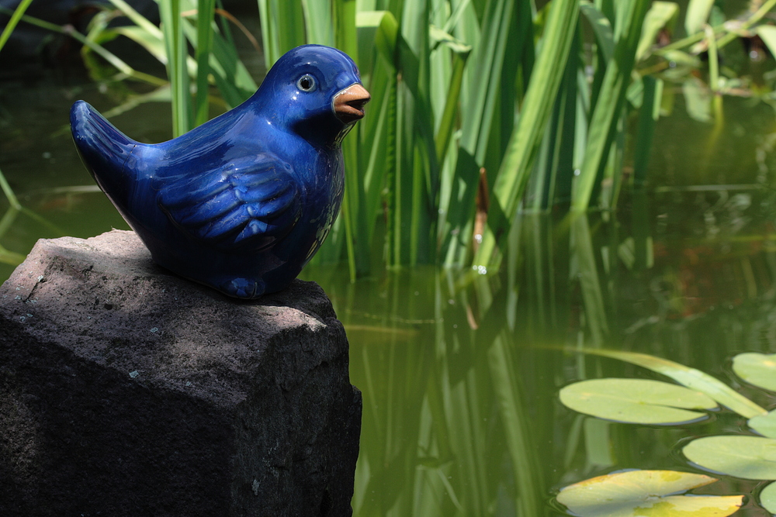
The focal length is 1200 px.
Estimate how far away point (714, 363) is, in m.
1.075
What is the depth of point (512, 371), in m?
1.075
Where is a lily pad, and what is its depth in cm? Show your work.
Pixel: (635, 401)
Edges: (561, 394), (716, 405)
Size in the image = sqrt((716 - 561)^2 + (405 - 394)^2) = 155 px
Actual size ≈ 13.0 cm
Distance from the camera = focal length * actual size / size in the image = 1200 * 13.0 / 155 = 100.6 cm
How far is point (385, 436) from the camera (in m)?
0.970
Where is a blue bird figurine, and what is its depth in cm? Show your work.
Pixel: (237, 175)
Edges: (130, 224), (363, 115)
Size in the image = sqrt((363 - 130)^2 + (224 - 115)^2) = 257 px
Actual size ≈ 17.2 cm
Distance from the camera = focal length * actual size / size in the image = 1200 * 17.2 / 257 = 80.3 cm
